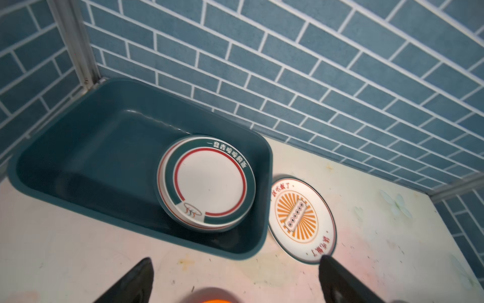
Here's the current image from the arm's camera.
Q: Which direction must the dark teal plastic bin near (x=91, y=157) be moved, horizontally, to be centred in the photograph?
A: right
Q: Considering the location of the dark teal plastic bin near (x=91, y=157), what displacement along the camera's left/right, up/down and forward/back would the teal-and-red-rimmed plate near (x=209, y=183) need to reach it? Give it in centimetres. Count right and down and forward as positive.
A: -21.0, -4.8, -2.4
